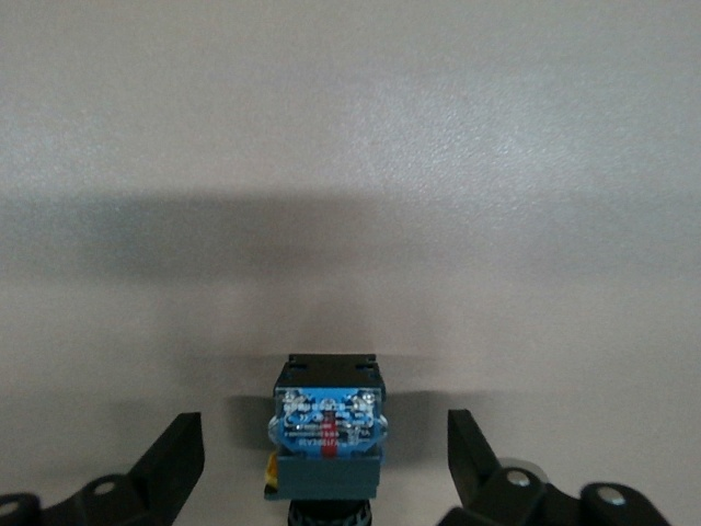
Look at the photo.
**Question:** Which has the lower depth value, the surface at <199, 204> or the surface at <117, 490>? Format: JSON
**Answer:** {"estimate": "surface at <117, 490>"}

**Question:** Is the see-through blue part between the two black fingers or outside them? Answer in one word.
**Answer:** Between

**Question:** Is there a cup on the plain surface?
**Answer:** No, there isn't a cup.

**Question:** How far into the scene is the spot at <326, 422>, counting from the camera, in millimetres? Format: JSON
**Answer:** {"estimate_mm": 125}

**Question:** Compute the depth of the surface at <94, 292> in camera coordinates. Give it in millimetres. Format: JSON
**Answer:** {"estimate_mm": 149}

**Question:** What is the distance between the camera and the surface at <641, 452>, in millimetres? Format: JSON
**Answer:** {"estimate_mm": 160}

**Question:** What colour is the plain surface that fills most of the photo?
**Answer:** Light grey

